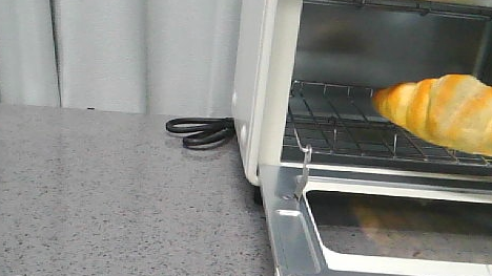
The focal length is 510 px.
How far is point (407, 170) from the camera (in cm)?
43.3
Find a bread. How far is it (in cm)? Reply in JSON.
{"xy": [453, 111], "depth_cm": 38.3}
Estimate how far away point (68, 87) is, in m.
0.639
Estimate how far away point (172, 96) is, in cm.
66.6
